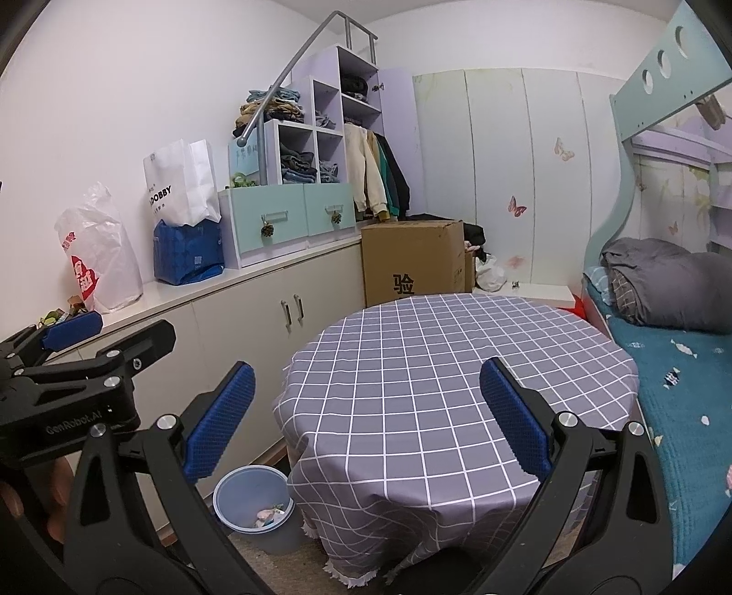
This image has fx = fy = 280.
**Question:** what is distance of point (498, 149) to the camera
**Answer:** Looking through the camera, point (498, 149) is about 1.466 metres away.

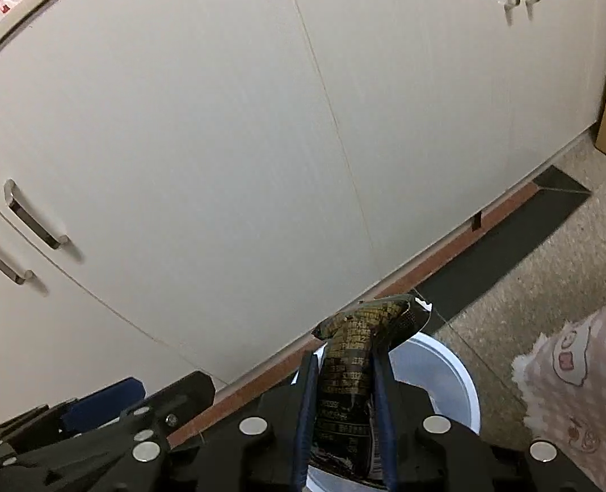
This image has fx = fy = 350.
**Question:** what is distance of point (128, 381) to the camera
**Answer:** Looking through the camera, point (128, 381) is about 0.177 metres away.

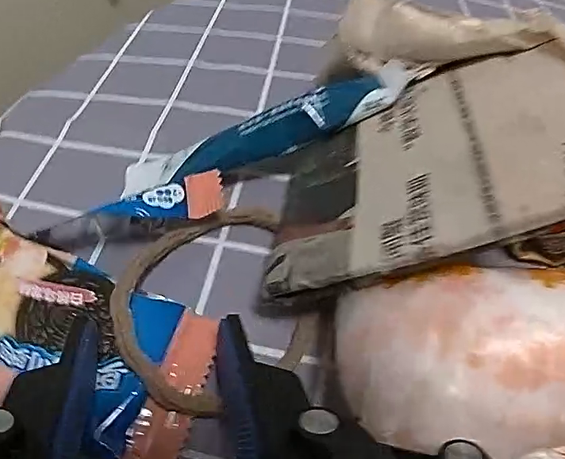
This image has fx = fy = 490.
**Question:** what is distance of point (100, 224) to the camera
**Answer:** Looking through the camera, point (100, 224) is about 0.147 metres away.

